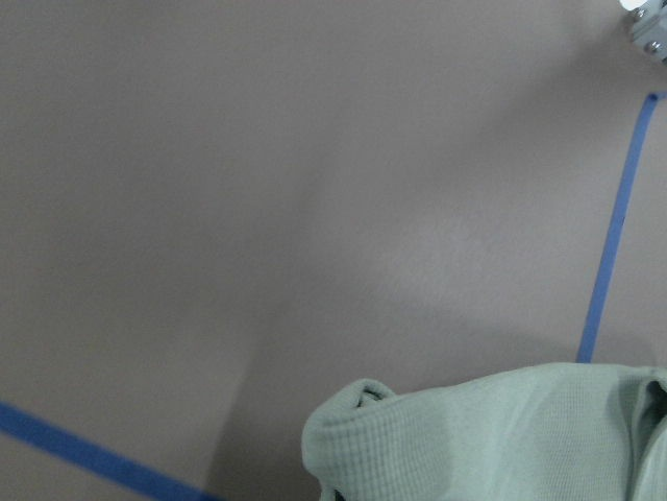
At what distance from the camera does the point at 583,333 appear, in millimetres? 286 millimetres.
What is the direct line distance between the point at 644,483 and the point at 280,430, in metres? 0.207 metres.
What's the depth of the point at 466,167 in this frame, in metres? 0.287 metres.
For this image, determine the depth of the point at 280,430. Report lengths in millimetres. 223 millimetres.
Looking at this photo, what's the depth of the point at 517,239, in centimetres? 28.6 centimetres.
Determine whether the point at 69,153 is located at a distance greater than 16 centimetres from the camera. Yes.
